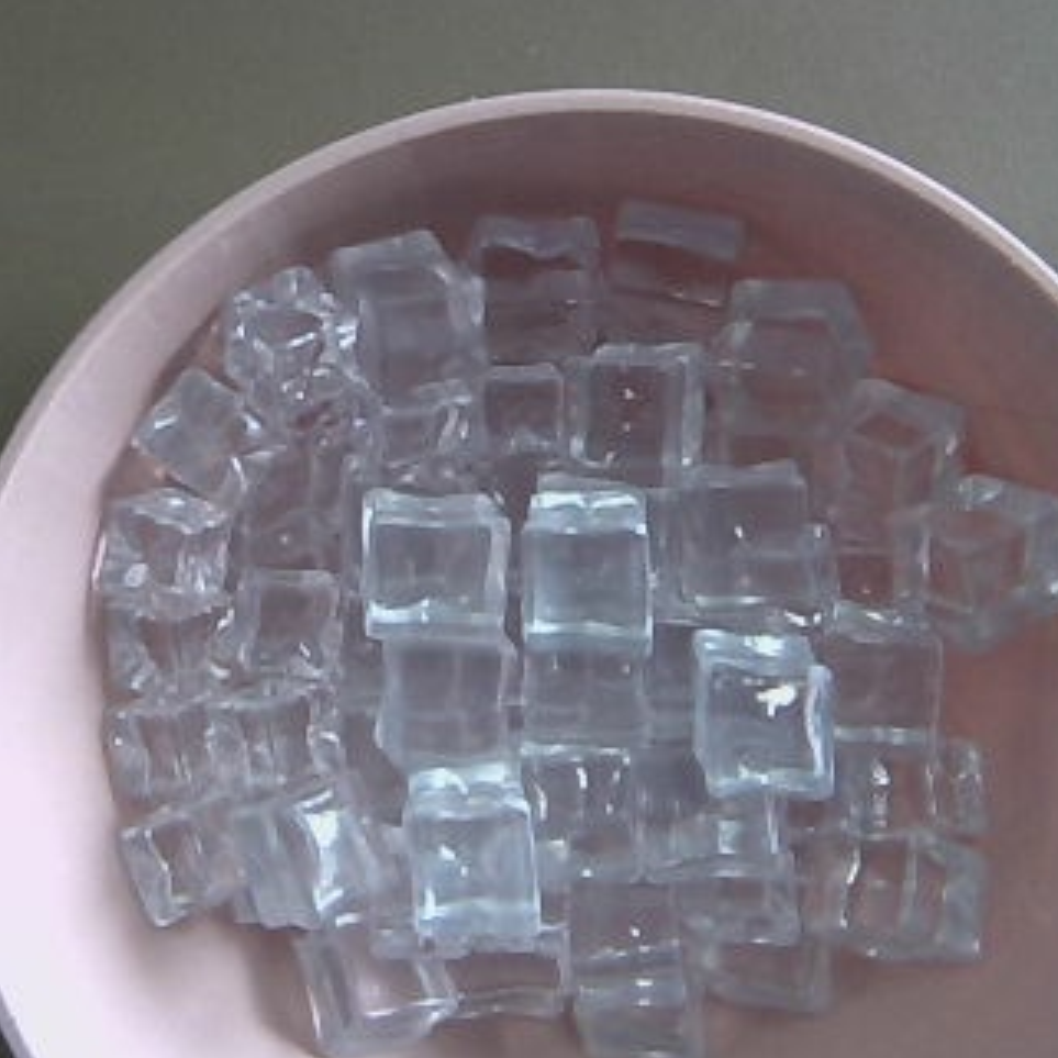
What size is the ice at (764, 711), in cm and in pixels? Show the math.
Actual size ≈ 2.8 cm
Endpoints: (764, 637), (764, 789)
Size in the image = 789 − 637 = 152 px
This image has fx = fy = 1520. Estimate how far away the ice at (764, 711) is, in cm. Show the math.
Depth = focal length × actual size ÷ size in the image = 1520 × 2.8 ÷ 152 = 28.0 cm
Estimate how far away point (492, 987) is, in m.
0.290
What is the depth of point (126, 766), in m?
0.289
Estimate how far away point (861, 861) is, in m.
0.283
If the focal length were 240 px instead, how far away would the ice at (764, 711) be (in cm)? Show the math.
Depth = focal length × actual size ÷ size in the image = 240 × 2.8 ÷ 152 = 4.4 cm
